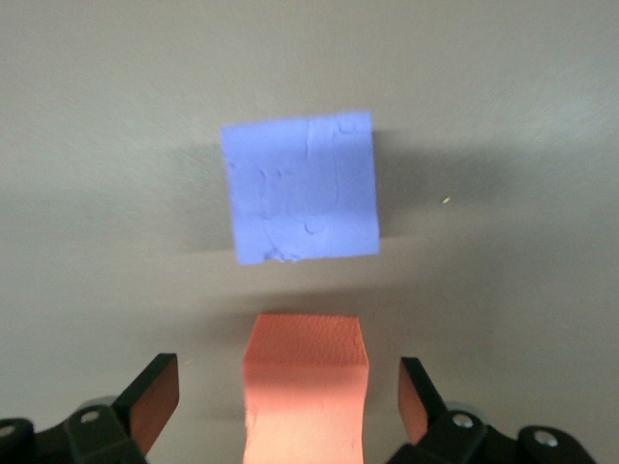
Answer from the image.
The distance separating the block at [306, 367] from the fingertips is 1 centimeter.
